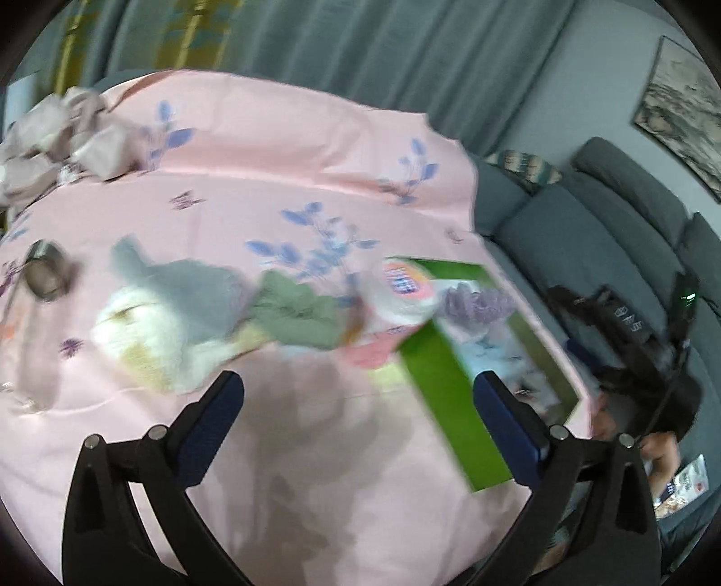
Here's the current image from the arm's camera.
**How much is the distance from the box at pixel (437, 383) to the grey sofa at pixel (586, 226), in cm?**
81.4 centimetres

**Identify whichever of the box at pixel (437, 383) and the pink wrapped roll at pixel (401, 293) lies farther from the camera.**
the box

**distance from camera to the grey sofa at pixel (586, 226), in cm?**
64.4 centimetres

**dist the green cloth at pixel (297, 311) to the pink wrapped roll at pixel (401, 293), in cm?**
10.1 centimetres

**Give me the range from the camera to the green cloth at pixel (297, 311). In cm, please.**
25.5 centimetres

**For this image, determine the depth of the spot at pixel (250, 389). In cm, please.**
21.2 centimetres

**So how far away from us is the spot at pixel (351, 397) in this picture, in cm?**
24.7 centimetres

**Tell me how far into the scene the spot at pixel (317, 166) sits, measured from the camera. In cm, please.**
54.4 centimetres

